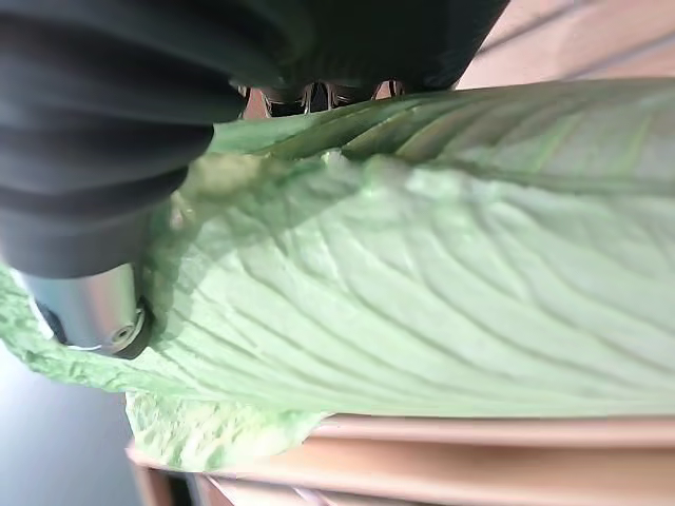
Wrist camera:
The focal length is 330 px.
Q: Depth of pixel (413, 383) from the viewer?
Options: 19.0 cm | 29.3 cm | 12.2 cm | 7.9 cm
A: 7.9 cm
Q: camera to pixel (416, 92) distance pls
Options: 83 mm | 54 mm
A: 83 mm
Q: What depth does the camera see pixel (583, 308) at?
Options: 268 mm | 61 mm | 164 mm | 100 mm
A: 61 mm
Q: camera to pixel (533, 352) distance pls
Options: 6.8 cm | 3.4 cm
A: 6.8 cm
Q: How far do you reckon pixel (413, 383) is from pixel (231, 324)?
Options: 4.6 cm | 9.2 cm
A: 4.6 cm
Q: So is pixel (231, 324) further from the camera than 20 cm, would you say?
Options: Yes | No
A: No
